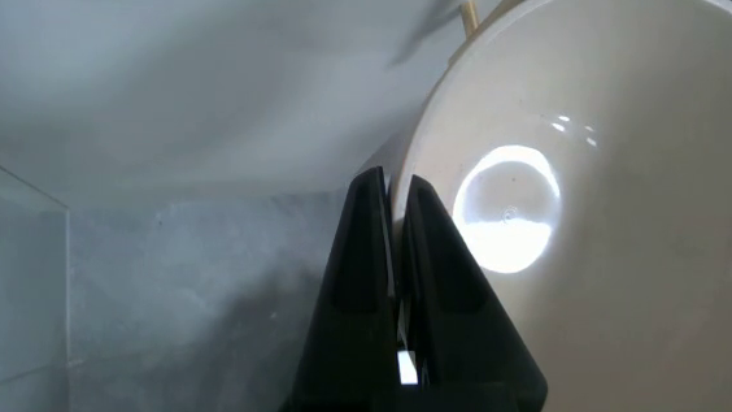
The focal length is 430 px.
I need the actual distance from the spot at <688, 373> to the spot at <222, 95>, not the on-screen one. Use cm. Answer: Around 32 cm.
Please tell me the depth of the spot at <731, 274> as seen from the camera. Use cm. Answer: Roughly 15 cm from the viewpoint.
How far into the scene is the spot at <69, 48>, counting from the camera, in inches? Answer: 9 in or so.
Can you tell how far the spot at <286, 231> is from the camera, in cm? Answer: I'd say 78 cm.
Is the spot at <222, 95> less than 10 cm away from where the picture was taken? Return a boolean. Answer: false
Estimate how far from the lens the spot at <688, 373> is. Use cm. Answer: 15 cm.
